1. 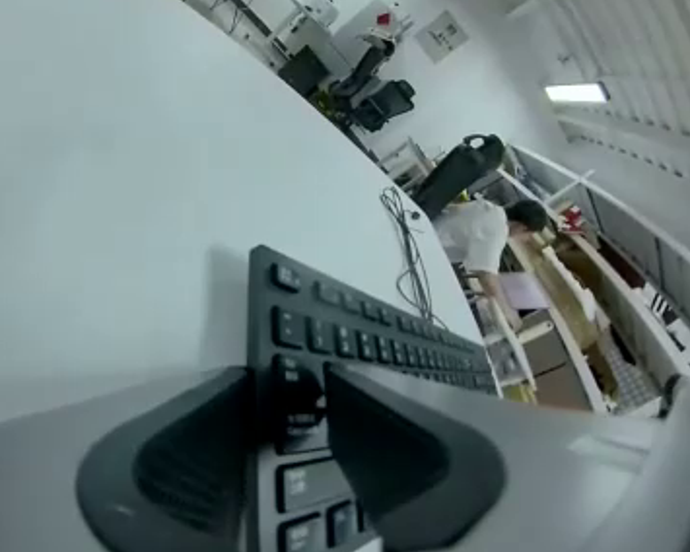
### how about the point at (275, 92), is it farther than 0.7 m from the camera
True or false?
False

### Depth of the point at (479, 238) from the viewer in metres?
1.36

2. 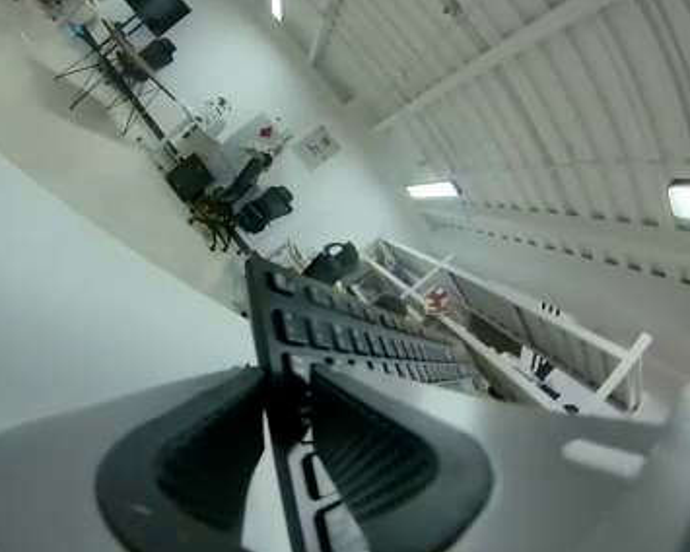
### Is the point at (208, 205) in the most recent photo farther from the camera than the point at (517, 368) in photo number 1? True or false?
True

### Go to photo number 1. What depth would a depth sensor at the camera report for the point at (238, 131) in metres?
0.19

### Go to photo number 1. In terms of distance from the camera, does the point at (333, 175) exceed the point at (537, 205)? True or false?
False

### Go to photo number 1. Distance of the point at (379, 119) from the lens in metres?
3.19

